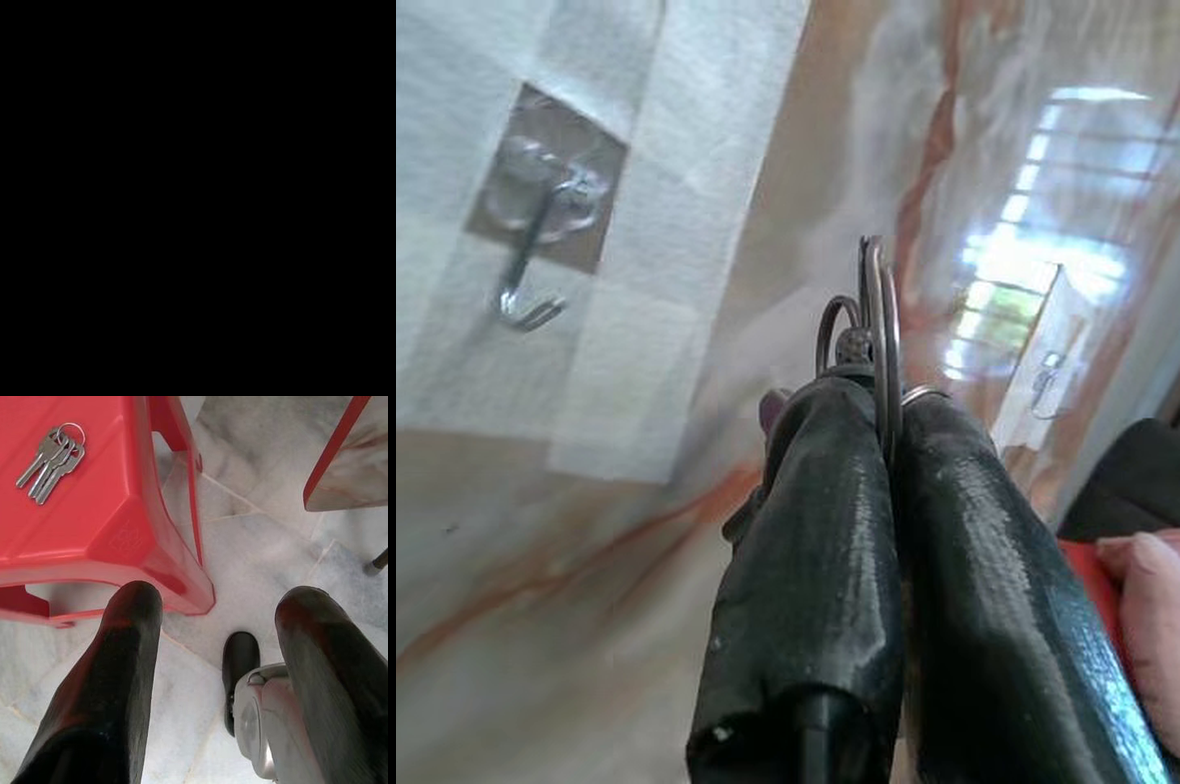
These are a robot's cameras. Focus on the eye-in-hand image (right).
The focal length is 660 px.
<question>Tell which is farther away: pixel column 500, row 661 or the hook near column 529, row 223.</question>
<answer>pixel column 500, row 661</answer>
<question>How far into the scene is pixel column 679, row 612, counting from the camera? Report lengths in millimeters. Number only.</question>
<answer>188</answer>
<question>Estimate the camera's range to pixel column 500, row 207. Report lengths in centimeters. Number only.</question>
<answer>10.0</answer>
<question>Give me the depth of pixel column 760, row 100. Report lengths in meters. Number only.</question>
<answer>0.128</answer>
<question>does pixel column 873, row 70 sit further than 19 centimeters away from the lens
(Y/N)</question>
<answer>N.</answer>
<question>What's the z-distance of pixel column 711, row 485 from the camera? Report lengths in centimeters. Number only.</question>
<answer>17.2</answer>
